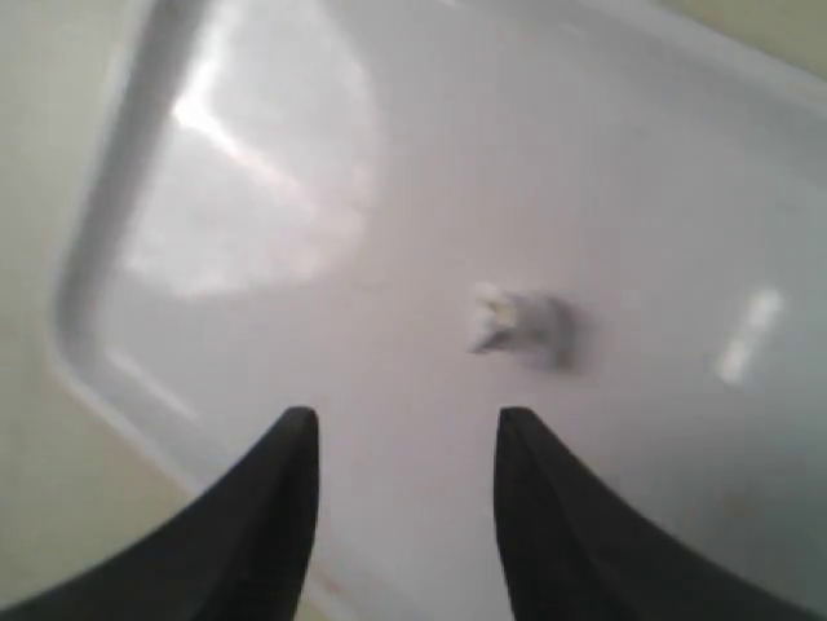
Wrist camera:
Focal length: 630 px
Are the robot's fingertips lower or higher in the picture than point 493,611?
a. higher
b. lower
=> a
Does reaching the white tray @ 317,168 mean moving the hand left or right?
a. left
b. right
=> a
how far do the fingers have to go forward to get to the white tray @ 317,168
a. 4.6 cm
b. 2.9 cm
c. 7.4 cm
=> c
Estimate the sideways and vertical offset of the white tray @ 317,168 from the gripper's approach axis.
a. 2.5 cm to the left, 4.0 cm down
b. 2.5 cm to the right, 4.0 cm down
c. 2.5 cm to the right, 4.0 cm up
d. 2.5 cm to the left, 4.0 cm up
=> d
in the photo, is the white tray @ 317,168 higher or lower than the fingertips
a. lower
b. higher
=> b
